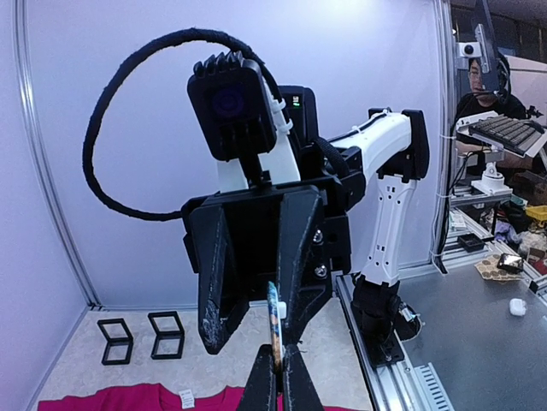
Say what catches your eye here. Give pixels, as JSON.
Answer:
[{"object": "brooch", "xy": [273, 324]}]

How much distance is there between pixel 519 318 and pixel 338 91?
671 mm

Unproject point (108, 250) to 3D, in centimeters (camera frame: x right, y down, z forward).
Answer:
(-45.5, 12.1, 73.8)

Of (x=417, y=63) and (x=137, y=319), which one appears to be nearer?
(x=417, y=63)

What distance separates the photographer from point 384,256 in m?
0.487

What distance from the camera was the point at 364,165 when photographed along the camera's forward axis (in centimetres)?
31.9

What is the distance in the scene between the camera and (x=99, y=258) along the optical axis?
0.747 metres

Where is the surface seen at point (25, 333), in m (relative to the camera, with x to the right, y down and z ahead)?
(-0.574, 0.293, 0.485)

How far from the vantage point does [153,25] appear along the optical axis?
1.758 feet

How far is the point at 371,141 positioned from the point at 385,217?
0.641ft

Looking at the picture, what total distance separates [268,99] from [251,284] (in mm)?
105

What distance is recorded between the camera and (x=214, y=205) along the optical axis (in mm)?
155

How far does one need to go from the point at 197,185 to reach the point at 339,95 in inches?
14.78

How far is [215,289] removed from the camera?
0.387ft

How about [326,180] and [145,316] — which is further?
[145,316]

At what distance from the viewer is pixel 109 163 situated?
0.648 meters

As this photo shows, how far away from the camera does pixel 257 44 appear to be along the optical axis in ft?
1.852

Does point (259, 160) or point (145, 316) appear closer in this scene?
point (259, 160)
